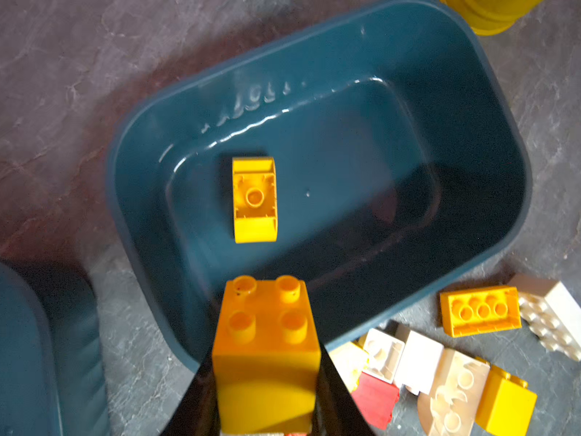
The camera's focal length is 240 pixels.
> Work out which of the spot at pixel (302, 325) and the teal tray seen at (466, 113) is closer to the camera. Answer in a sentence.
Of the spot at pixel (302, 325) and the teal tray seen at (466, 113), the lower depth value goes to the spot at pixel (302, 325).
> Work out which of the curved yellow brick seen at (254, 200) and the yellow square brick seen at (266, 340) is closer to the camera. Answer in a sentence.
Of the curved yellow brick seen at (254, 200) and the yellow square brick seen at (266, 340), the lower depth value goes to the yellow square brick.
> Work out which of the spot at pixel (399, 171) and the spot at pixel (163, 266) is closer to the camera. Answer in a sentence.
Of the spot at pixel (399, 171) and the spot at pixel (163, 266), the lower depth value goes to the spot at pixel (163, 266).
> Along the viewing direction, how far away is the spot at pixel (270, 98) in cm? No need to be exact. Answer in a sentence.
The spot at pixel (270, 98) appears at a camera distance of 19 cm.
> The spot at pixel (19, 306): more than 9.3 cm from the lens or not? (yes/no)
Yes.
